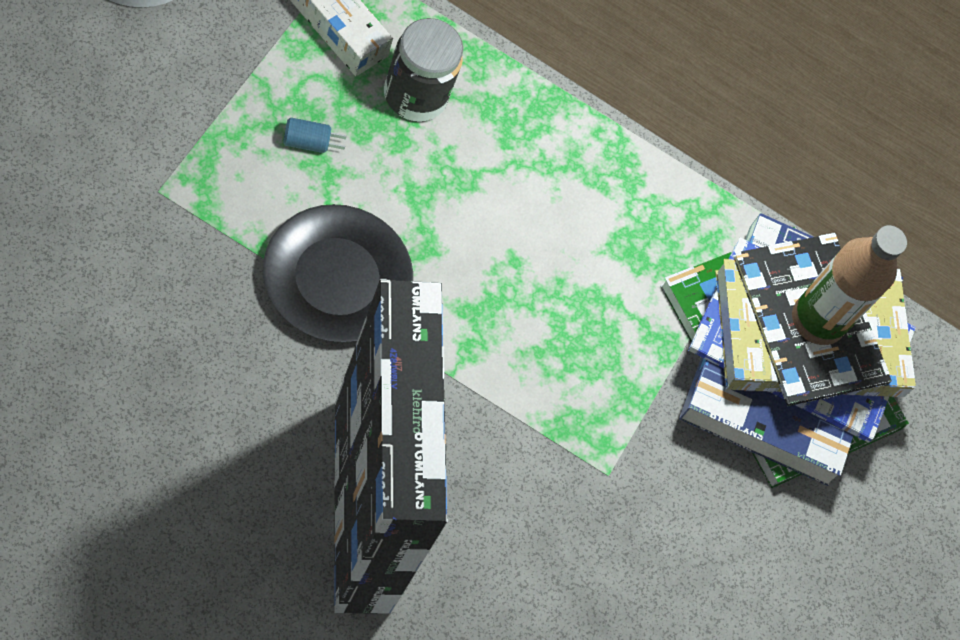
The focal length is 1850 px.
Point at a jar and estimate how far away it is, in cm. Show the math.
Position in the image: (424, 69)
Edges: (409, 119), (439, 20)
Apparent span = √((439 - 409)² + (119 - 20)²) = 103 px
Actual span ≈ 11.7 cm
Distance = focal length · actual span / apparent span = 1850 · 11.7 / 103 = 210.1 cm
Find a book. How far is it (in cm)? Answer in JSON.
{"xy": [784, 345], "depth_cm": 188.1}
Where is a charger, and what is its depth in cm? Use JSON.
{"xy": [310, 135], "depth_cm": 196.1}
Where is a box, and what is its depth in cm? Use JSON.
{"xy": [390, 448], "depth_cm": 154.1}
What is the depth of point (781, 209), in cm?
310.8
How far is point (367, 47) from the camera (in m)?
2.00
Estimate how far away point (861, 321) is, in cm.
191.0
